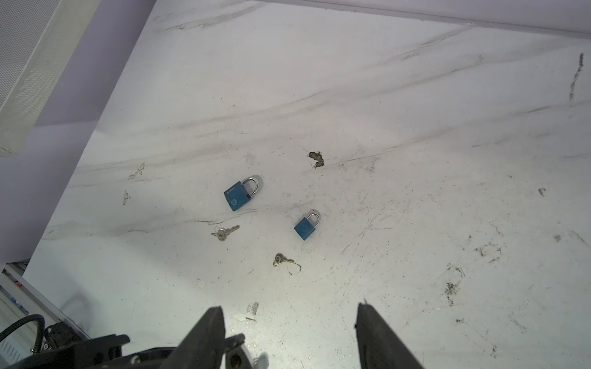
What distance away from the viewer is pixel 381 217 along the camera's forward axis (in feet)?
1.17

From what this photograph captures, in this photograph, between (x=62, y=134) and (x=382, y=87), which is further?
(x=62, y=134)

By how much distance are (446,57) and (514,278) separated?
0.32 meters

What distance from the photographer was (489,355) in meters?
0.30

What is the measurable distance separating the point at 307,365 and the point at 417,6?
1.872 ft

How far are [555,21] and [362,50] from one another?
275mm

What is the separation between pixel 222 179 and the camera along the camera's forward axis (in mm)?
429

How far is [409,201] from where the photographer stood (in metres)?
0.35

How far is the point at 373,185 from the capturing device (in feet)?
1.21

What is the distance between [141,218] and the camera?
0.45 m

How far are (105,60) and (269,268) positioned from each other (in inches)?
23.64

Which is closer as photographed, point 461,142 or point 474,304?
point 474,304

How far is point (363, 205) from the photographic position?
365 millimetres

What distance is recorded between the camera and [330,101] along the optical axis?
1.360ft

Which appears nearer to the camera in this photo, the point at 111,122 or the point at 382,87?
the point at 382,87

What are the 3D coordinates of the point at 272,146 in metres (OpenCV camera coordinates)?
(-0.043, -0.064, 0.421)

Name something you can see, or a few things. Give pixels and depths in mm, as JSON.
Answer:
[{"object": "smaller", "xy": [305, 227], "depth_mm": 366}, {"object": "larger", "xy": [237, 196], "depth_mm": 400}, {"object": "key", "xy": [224, 233], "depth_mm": 405}, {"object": "bench", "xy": [427, 126], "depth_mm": 369}]

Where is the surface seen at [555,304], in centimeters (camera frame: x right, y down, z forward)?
(31.3, 13.5, 29.3)
